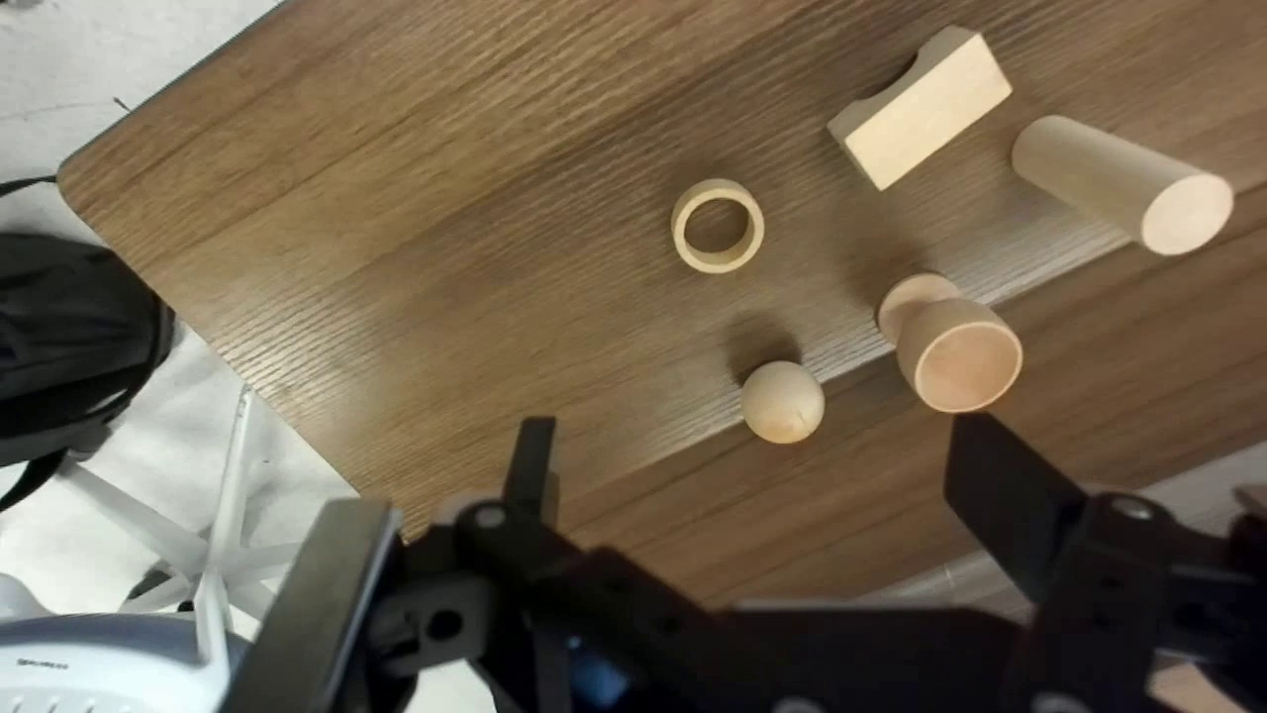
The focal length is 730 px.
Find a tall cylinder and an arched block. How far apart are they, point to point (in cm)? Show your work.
Tall cylinder: at (1120, 182), depth ≈ 26.3 cm
Arched block: at (923, 108), depth ≈ 28.9 cm
Difference across the image ≈ 7.1 cm
Depth difference = 28.9 - 26.3 = 2.6 cm
Straight-line distance = sqrt(difference across the image^2 + depth difference^2) = sqrt(7.1^2 + 2.6^2) = 7.6 cm
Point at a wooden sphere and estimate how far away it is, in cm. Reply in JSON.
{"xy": [782, 401], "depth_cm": 35.2}
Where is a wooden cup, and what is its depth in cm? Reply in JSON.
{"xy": [966, 357], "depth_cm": 32.7}
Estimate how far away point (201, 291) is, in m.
0.353
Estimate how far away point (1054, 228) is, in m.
0.347
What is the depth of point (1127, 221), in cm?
26.0
